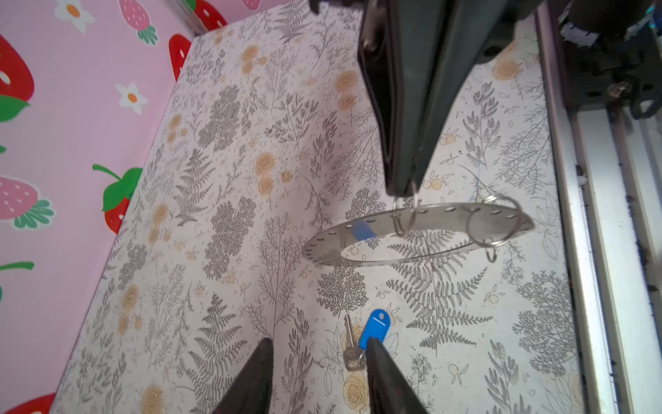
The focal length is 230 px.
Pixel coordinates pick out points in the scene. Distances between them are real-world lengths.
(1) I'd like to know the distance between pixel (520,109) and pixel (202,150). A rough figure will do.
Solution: About 51cm.
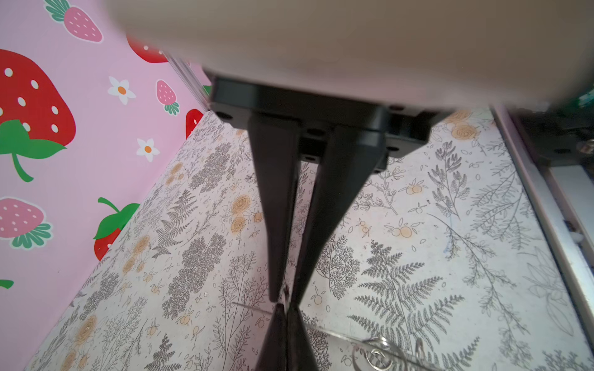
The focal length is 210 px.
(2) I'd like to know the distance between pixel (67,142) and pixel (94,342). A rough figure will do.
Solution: About 39cm.
